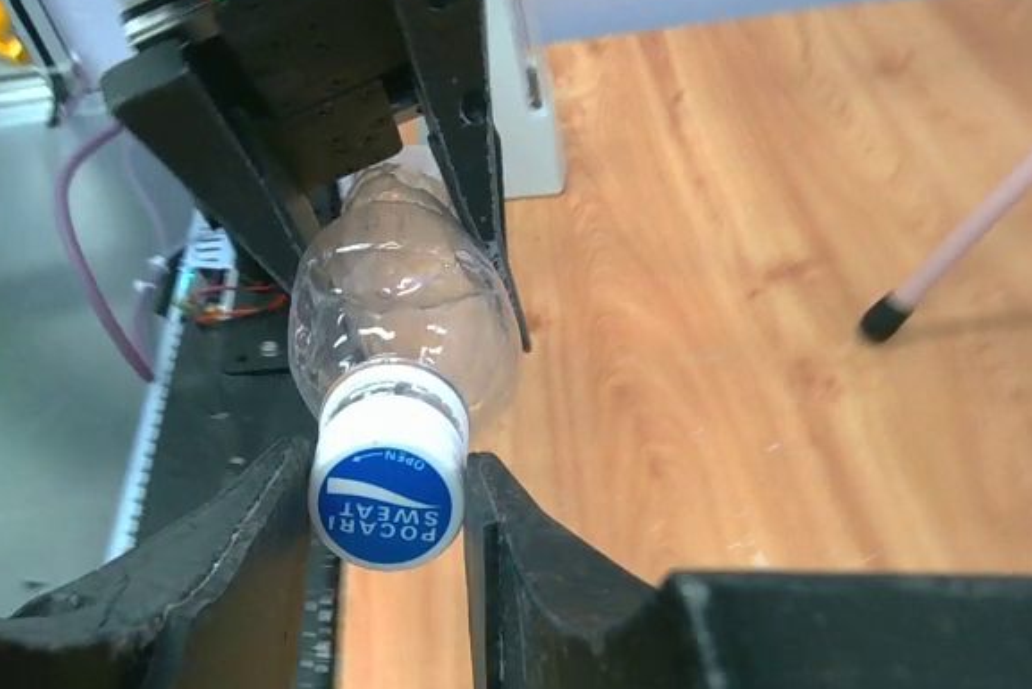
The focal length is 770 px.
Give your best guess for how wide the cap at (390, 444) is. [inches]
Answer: 1.0
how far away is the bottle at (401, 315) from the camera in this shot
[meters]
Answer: 0.174
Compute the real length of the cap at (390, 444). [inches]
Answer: 1.6
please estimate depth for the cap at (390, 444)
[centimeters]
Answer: 13.1
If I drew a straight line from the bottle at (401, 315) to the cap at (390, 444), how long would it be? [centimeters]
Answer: 5.0
